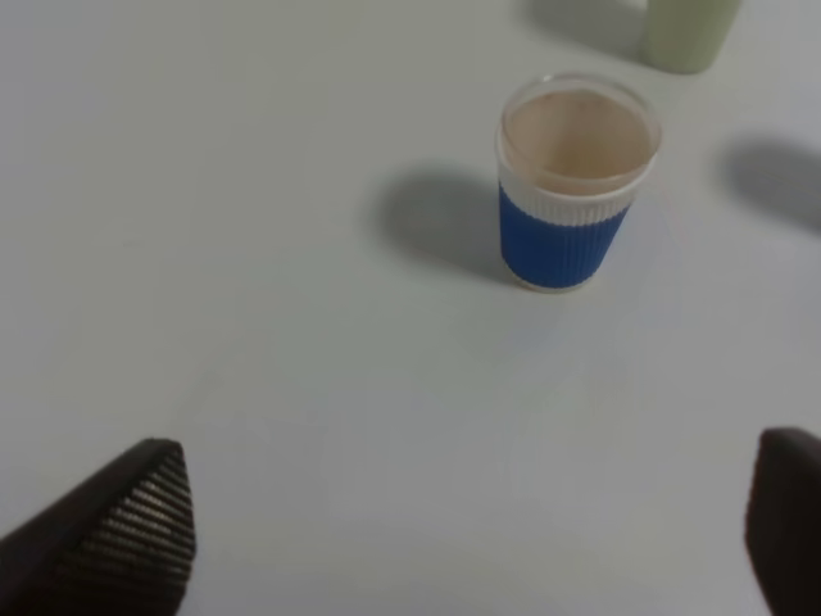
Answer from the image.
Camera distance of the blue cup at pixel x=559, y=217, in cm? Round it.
About 23 cm.
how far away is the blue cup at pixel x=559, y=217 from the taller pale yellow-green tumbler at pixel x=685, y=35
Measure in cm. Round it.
13 cm or so.
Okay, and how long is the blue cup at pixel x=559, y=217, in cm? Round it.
It measures roughly 7 cm.
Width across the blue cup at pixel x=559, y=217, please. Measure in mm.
It measures about 43 mm.
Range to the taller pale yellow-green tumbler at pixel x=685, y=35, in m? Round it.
Estimated at 0.31 m.
